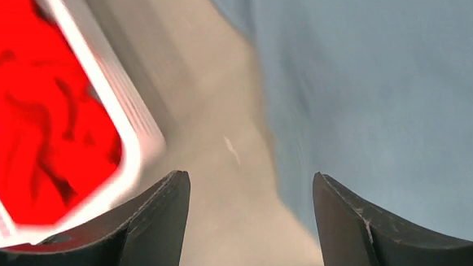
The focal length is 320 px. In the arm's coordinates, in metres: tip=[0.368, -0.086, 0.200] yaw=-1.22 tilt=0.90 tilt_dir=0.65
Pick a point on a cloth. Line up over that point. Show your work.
Cloth: pixel (59, 148)
Where the gripper would land: (316, 153)
Error right in the picture ≈ -0.239 m
Error up in the picture ≈ 0.005 m
Picture right, in the arm's axes = (cos(yaw), sin(yaw)) = (cos(-1.22), sin(-1.22)) = (0.344, -0.939)
Picture up, in the arm's axes = (-sin(yaw), cos(yaw)) = (0.939, 0.344)
Move = error right × picture right + error up × picture up = -0.239 × (0.344, -0.939) + 0.005 × (0.939, 0.344) = (-0.078, 0.226) m
New position = tip + move = (0.368, -0.086) + (-0.078, 0.226) = (0.290, 0.140) m
Distance to move = √((-0.078)² + 0.226²) = 0.239 m
Lined up to begin with (within 0.02 m)? 0.239 ≥ 0.02, so no
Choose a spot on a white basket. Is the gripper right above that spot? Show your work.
White basket: pixel (63, 2)
Where the gripper would land: (316, 153)
Error right in the picture ≈ -0.214 m
Error up in the picture ≈ 0.141 m
Picture right, in the arm's axes = (cos(yaw), sin(yaw)) = (cos(-1.22), sin(-1.22)) = (0.344, -0.939)
Picture up, in the arm's axes = (-sin(yaw), cos(yaw)) = (0.939, 0.344)
Move = error right × picture right + error up × picture up = -0.214 × (0.344, -0.939) + 0.141 × (0.939, 0.344) = (0.059, 0.249) m
New position = tip + move = (0.368, -0.086) + (0.059, 0.249) = (0.427, 0.163) m
Distance to move = √(0.059² + 0.249²) = 0.256 m
Lined up (within 0.02 m)? 0.256 ≥ 0.02, so no
